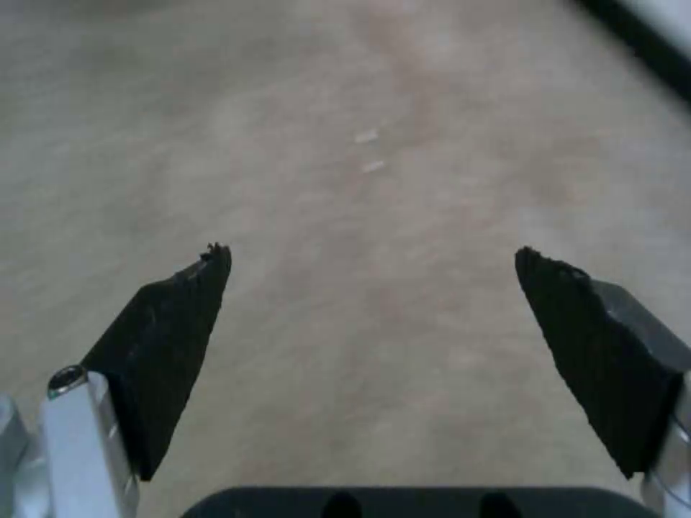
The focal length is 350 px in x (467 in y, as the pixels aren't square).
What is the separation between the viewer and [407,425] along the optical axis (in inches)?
9.79

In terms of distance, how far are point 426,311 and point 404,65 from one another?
0.844 feet

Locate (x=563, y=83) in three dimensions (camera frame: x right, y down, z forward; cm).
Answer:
(30.9, -19.1, 50.0)

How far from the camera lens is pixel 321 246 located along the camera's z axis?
29.6 cm

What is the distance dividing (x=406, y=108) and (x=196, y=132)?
8.80 inches

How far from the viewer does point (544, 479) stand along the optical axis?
0.25 m

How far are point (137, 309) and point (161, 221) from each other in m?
0.21

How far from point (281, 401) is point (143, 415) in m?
0.17

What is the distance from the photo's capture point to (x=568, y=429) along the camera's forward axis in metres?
0.28

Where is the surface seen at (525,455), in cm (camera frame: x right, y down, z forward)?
(13.1, 10.8, 25.9)

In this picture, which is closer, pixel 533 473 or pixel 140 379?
pixel 140 379

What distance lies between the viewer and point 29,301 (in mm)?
229

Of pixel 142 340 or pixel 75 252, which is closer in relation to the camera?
pixel 142 340

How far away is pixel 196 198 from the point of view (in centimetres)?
28.9

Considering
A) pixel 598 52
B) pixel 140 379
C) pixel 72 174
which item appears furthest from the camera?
pixel 598 52

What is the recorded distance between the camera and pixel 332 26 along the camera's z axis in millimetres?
435

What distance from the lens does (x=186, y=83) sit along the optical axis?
0.34 meters

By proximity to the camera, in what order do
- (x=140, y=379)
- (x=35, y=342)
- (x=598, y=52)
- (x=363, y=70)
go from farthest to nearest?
(x=598, y=52), (x=363, y=70), (x=35, y=342), (x=140, y=379)

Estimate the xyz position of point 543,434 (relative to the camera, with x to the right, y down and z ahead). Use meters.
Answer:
(0.150, 0.100, 0.268)

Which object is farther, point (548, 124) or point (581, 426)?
point (548, 124)

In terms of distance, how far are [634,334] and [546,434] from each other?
22.9 centimetres

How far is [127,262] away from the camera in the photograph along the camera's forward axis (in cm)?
25.4

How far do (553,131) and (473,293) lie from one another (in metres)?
0.25
